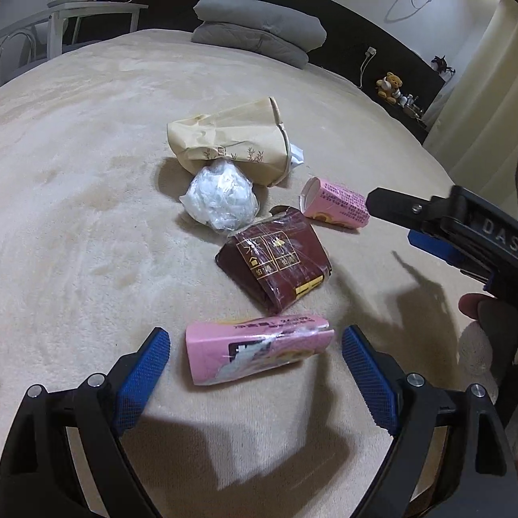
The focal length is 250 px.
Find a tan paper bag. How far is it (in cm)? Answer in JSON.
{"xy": [227, 139], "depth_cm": 15.4}
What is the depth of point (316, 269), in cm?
14.5
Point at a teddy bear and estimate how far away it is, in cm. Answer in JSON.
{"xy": [389, 85], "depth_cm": 128.7}
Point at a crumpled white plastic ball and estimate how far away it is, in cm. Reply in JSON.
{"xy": [222, 199], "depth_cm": 14.6}
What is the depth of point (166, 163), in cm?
18.8
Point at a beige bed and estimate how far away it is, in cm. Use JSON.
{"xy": [56, 239], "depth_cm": 11.5}
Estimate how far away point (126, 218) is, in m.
0.14
